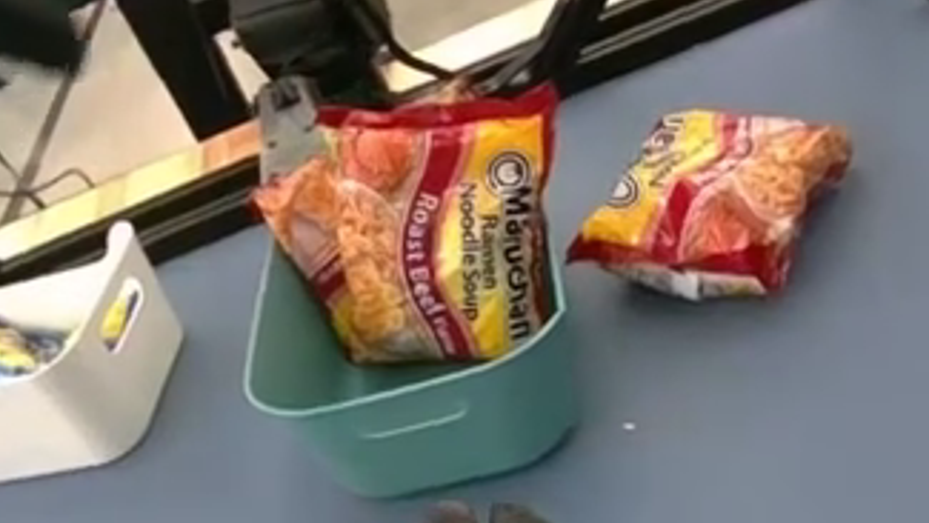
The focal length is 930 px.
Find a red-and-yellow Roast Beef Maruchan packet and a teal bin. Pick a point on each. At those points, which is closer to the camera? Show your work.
Red-and-yellow Roast Beef Maruchan packet: pixel (696, 224), depth ≈ 43.7 cm
Teal bin: pixel (410, 427), depth ≈ 39.4 cm
Depths: 39.4 < 43.7
Closer: teal bin
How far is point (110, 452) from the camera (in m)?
0.537
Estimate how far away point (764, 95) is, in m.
0.567
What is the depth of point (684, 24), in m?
0.639
